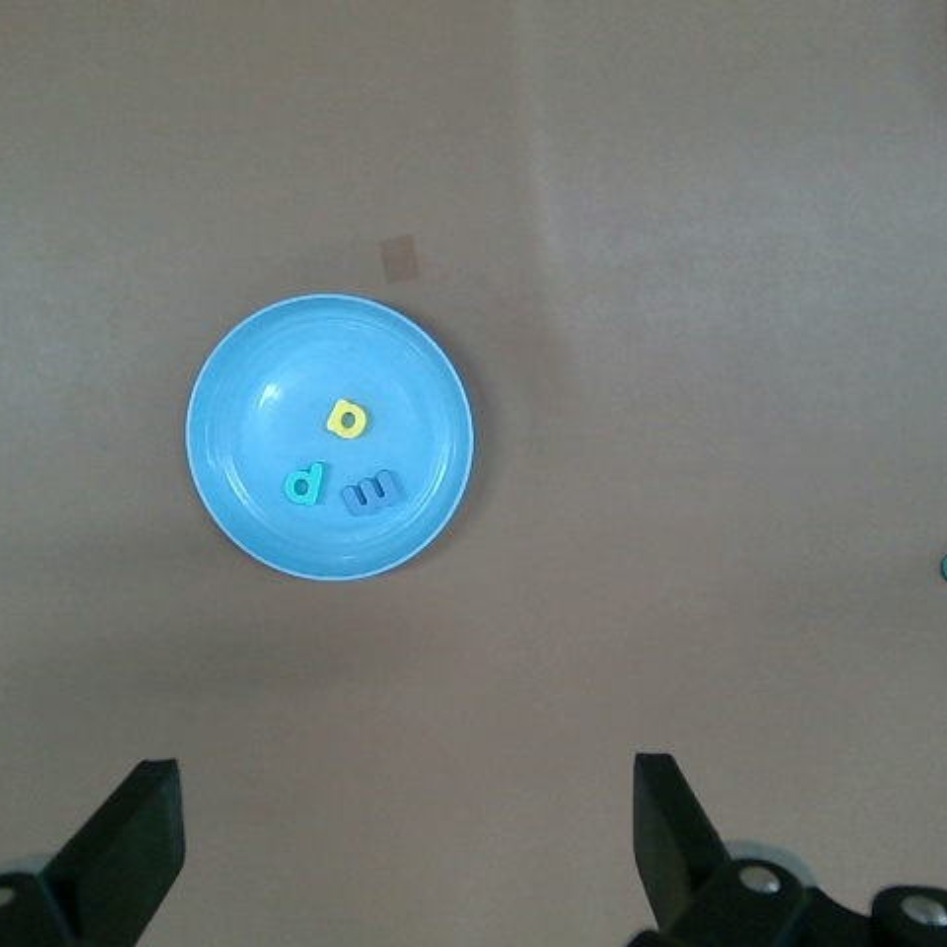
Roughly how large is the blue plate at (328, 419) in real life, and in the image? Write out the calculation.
Physical size ~ 19.8 cm
Edges: (330, 294), (330, 579)
Apparent size = 579 - 294 = 285 px
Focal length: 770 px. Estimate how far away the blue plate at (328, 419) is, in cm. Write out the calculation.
Depth = focal length * physical size / apparent size = 770 * 19.8 / 285 = 53.5 cm
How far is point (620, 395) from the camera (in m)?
0.54
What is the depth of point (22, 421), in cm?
55.1
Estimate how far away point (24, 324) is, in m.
0.54
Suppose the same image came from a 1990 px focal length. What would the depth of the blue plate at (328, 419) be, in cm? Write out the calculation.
Depth = focal length * physical size / apparent size = 1990 * 19.8 / 285 = 138.3 cm
